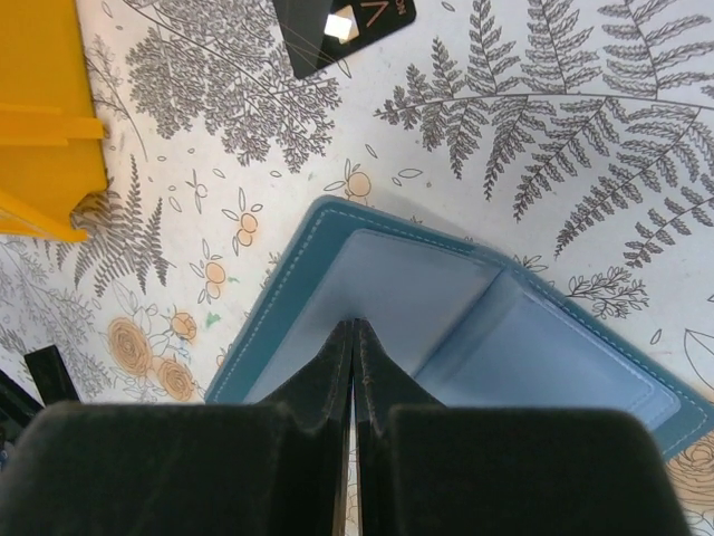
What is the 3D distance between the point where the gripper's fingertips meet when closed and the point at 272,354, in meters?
0.038

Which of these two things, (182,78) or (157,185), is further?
(157,185)

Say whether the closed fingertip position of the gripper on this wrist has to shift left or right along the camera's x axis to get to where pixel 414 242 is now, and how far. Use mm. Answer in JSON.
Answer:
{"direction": "right", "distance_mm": 20}

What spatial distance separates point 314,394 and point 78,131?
20.8 centimetres

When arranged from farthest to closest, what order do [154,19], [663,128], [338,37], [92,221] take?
1. [92,221]
2. [154,19]
3. [338,37]
4. [663,128]

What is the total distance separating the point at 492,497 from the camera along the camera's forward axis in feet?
0.097

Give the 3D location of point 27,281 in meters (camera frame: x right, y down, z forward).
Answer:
(-0.236, 0.007, 0.309)

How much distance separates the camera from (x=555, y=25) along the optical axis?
0.438 feet

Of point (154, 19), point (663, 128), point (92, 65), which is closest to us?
point (663, 128)

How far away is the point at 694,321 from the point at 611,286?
2.6cm

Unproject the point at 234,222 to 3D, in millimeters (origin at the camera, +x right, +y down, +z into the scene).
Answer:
(-59, -24, 210)

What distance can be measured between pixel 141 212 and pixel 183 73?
0.261 feet

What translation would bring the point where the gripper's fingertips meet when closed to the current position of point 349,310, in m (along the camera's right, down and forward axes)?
(-0.001, -0.006, 0.004)

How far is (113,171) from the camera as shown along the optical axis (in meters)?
0.240

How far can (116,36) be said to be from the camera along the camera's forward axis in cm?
21.4

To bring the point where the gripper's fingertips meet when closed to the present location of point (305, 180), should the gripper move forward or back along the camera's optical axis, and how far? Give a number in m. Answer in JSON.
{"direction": "forward", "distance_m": 0.038}

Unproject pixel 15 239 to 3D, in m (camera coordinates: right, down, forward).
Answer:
(-0.240, -0.023, 0.303)

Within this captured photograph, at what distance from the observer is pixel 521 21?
0.137 meters

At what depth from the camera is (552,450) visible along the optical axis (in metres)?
0.032

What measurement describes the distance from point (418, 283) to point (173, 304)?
0.159 meters

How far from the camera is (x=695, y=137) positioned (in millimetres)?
125

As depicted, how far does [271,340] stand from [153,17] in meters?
0.161

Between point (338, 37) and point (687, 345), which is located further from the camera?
point (338, 37)

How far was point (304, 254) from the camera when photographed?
146 millimetres

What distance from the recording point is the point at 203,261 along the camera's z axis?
0.741 ft

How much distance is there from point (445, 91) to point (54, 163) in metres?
0.190

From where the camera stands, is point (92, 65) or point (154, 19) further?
point (92, 65)
